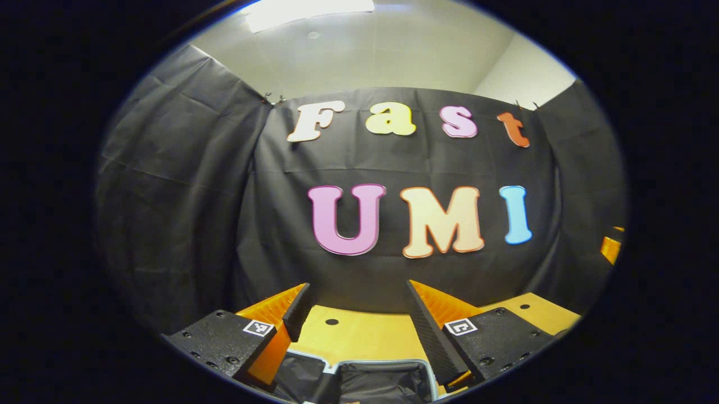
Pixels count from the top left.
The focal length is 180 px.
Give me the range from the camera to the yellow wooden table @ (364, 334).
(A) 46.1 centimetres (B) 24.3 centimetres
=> (A) 46.1 centimetres
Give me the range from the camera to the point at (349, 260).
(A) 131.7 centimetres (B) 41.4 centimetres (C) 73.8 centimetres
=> (C) 73.8 centimetres
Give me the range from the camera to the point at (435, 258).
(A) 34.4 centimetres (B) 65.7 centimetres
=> (B) 65.7 centimetres
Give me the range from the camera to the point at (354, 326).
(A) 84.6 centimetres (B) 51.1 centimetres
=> (B) 51.1 centimetres
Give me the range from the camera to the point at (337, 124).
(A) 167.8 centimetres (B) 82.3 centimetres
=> (B) 82.3 centimetres
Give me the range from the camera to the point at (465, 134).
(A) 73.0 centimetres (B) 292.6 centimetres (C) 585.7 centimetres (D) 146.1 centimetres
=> (A) 73.0 centimetres
